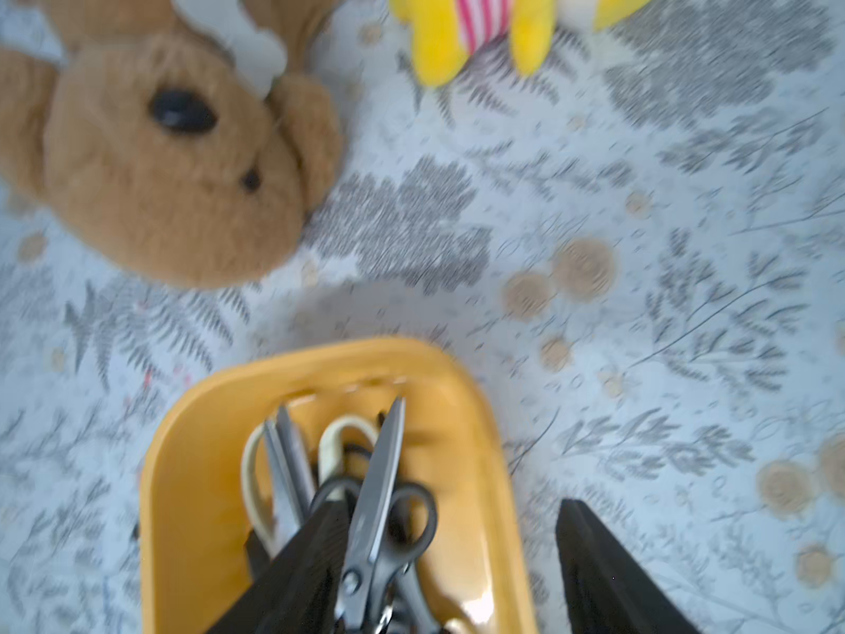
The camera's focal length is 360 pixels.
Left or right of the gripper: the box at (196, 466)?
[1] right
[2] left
[2]
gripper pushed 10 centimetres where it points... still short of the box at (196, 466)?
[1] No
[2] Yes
[1]
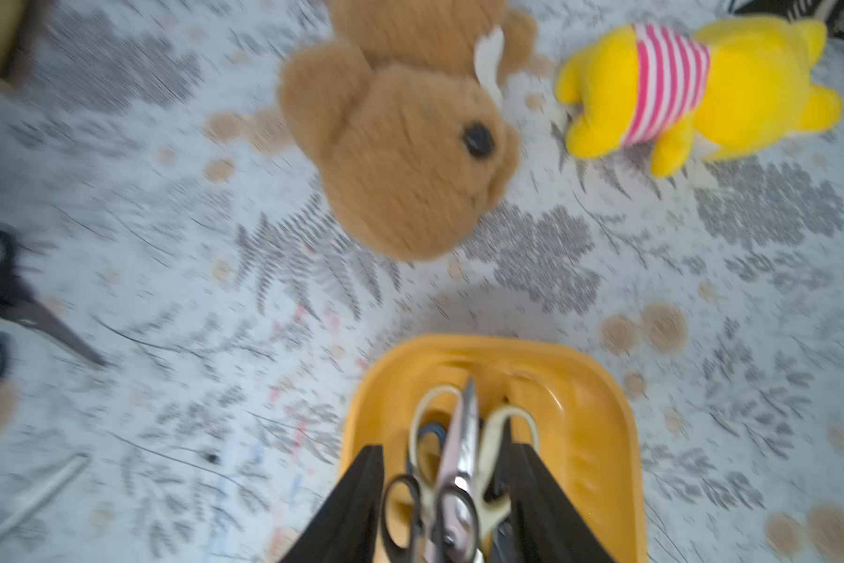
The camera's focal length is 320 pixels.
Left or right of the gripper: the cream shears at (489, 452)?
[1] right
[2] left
[1]
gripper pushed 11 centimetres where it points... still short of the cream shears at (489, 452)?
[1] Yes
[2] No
[2]
